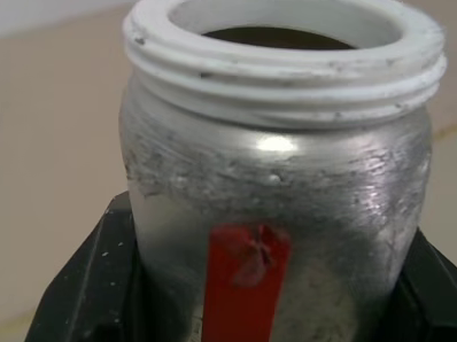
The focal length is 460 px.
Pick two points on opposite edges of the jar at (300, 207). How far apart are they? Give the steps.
Real size ≈ 3.9 cm
Edges: (131, 203), (419, 211)
Size in pixels = √((419 − 131)² + (211 − 203)²) = 288 px
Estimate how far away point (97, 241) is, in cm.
6.9
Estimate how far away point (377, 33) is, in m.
0.064
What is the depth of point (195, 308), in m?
0.062
